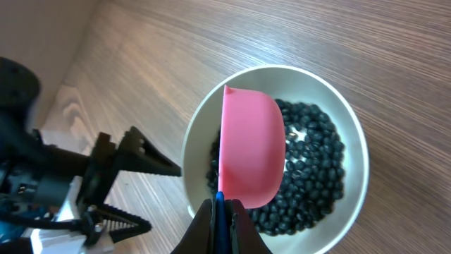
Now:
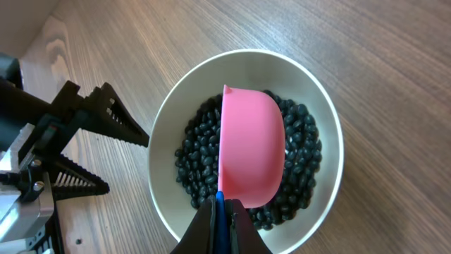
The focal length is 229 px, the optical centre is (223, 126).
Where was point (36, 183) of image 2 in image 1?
[97, 225]
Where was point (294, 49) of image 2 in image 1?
[291, 57]
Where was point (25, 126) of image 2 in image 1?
[73, 179]
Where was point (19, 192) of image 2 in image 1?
[84, 236]
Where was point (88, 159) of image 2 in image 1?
[121, 205]
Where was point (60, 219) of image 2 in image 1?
out of view
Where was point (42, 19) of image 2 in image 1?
[55, 89]
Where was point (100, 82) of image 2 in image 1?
[119, 131]
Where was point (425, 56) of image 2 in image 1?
[412, 33]
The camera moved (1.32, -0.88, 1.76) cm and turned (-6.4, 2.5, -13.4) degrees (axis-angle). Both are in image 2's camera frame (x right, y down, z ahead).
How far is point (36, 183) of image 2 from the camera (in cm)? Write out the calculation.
Same point in image 1: (97, 225)
Lens distortion: small
With the camera's turn undone = (97, 225) rotated by (6.4, -2.5, 13.4) degrees = (72, 166)
Parallax in x = 72 - 36 = 36 px
Pixels from centre = 72 - 223 = -151 px
Depth = (focal length * move right - pixels from centre * move ahead) / parallax = (229 * 1.32 - (-151) * 1.76) / 36 = (302.28 - (-265.76)) / 36 = 568.04 / 36 = 15.8 cm
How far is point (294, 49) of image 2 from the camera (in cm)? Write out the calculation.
Same point in image 1: (291, 57)
Lens distortion: small
With the camera's turn undone = (291, 57) rotated by (6.4, -2.5, 13.4) degrees = (300, 47)
Parallax in x = 300 - 294 = 6 px, too small to triangulate
Depth by eye ~ 27.9 cm
